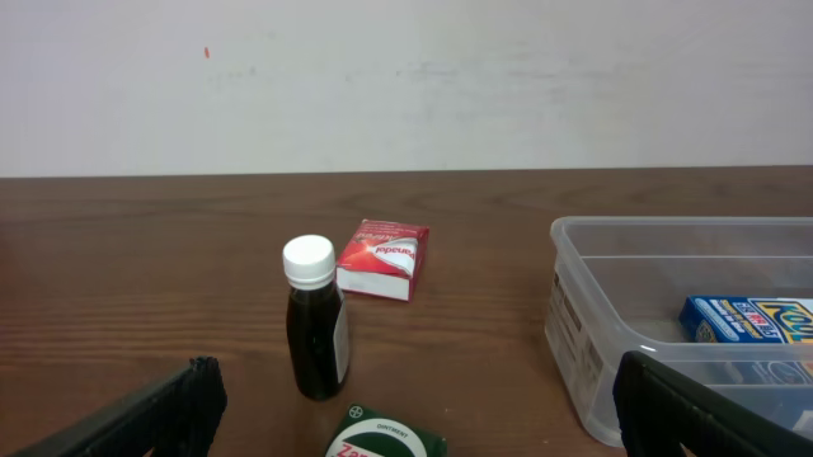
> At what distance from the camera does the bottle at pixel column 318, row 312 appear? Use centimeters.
25
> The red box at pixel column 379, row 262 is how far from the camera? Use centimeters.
37
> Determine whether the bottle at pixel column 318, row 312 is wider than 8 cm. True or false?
False.
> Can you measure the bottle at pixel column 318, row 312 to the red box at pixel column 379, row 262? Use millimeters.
122
